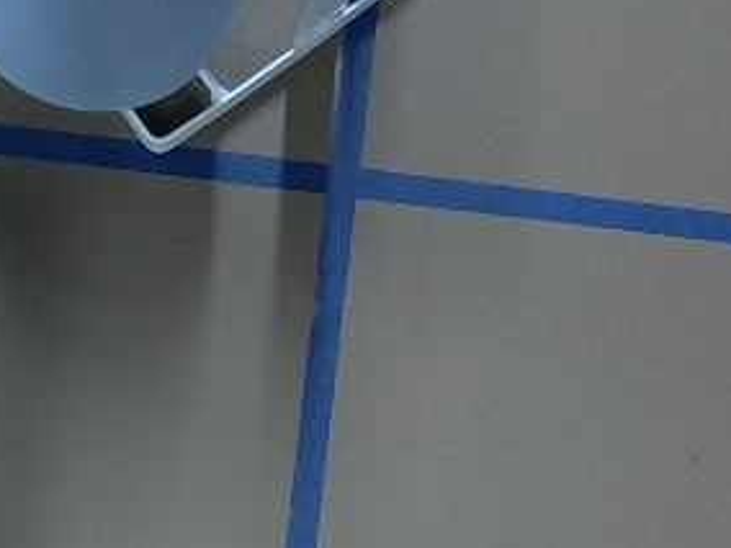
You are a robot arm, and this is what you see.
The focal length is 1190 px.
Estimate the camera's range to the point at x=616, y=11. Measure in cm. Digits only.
41.6
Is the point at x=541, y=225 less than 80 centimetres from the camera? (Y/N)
Y
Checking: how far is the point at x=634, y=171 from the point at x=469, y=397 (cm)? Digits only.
9.4
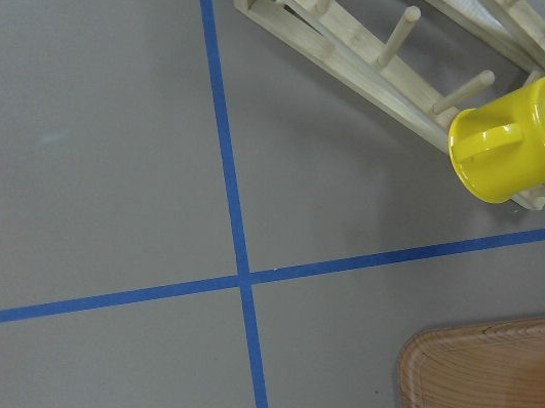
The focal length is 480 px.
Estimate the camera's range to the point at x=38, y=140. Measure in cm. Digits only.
41.0
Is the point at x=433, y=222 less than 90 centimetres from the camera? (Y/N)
Y
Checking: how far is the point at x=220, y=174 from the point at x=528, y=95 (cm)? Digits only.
24.0
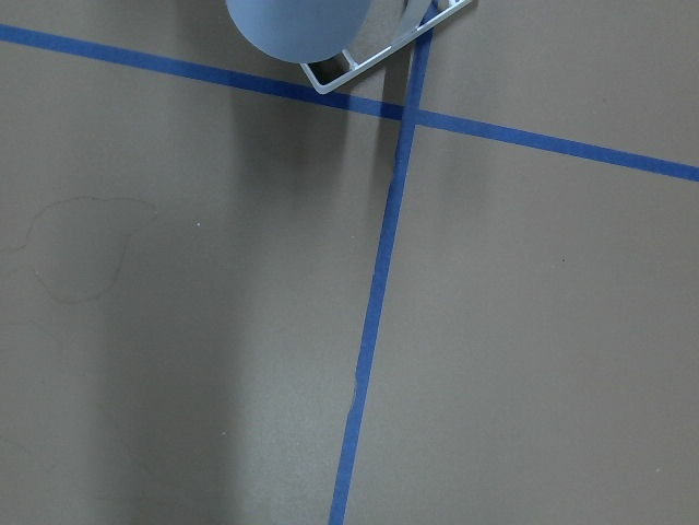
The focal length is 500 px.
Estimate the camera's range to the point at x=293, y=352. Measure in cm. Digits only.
34.2
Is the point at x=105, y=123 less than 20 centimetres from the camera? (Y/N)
N
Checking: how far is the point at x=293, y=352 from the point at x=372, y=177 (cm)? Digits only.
13.1
